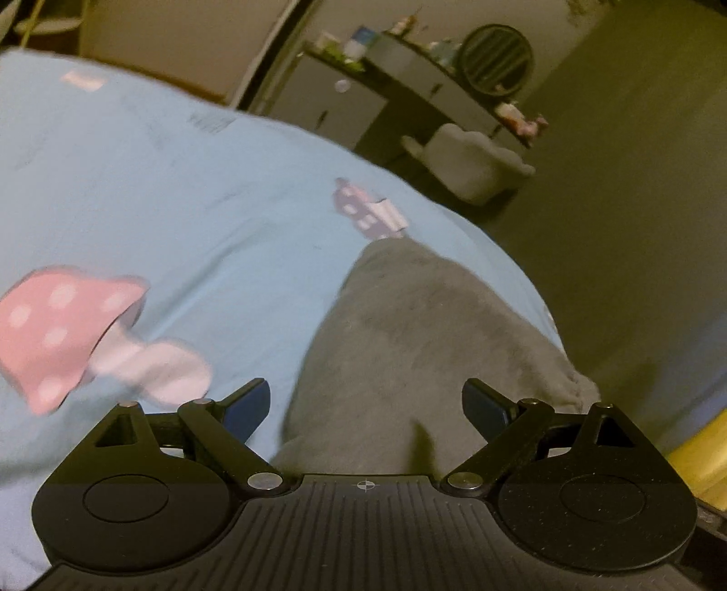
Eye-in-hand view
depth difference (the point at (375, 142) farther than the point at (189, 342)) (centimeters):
120
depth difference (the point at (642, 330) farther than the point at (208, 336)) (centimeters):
72
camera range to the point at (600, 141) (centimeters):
114
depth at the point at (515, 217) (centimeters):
147
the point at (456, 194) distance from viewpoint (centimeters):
136
